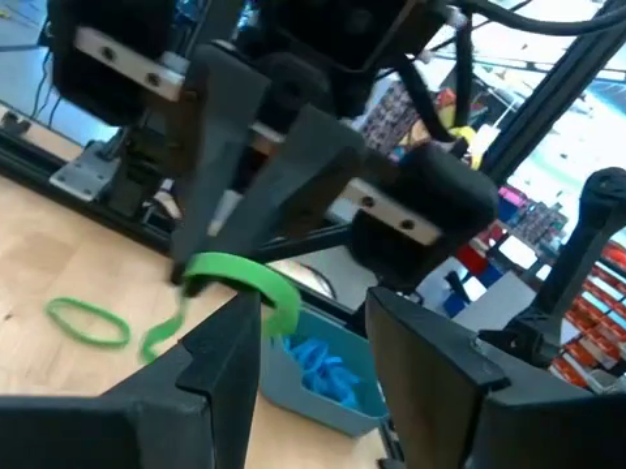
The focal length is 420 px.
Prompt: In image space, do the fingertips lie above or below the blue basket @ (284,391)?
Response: above

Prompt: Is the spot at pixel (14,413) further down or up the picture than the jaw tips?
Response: down

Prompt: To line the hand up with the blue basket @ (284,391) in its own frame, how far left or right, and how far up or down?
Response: right 0.1 centimeters, down 21.6 centimeters

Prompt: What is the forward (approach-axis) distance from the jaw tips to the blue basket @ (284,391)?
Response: 22.8 centimeters

